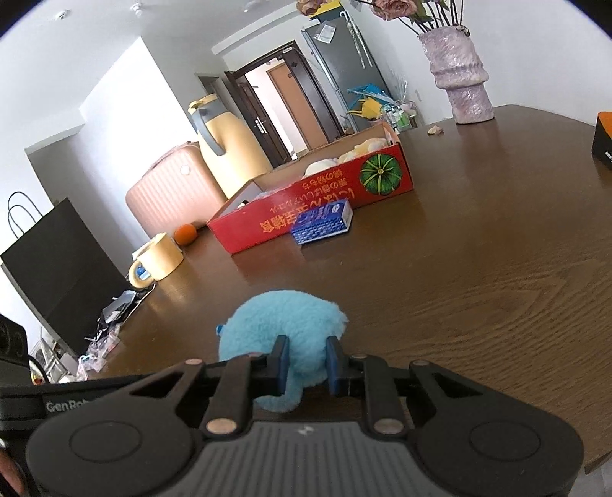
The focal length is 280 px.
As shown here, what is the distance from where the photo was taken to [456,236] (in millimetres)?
245

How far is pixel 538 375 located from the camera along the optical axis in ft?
0.375

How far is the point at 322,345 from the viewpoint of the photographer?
0.449 feet

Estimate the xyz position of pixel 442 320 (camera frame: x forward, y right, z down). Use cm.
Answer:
(18.3, 9.5, 3.1)

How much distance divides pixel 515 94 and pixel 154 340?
3.363ft

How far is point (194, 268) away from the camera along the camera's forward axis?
0.538 m

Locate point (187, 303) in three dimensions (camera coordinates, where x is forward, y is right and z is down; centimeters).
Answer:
(41.6, -18.7, 4.2)

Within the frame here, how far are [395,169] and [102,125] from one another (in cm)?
379.4

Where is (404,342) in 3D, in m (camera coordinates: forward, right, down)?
(0.186, 0.068, 0.046)

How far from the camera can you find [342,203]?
365mm

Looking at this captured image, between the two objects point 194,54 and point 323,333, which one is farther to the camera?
point 194,54

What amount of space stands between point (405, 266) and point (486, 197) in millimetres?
141

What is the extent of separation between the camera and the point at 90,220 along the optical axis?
3298mm

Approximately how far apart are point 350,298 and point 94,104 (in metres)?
3.981

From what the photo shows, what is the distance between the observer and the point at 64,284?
1.631 ft

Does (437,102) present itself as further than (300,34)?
No

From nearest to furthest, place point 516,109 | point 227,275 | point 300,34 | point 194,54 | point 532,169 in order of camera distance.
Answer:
point 532,169
point 227,275
point 516,109
point 194,54
point 300,34

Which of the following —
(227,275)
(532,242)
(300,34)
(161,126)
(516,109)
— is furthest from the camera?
(300,34)

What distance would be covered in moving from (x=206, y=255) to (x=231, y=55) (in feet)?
15.846

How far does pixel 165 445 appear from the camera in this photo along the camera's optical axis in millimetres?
45

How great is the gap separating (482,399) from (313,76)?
4.935 metres

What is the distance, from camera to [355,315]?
23.1 centimetres

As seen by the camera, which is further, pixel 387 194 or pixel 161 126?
pixel 161 126
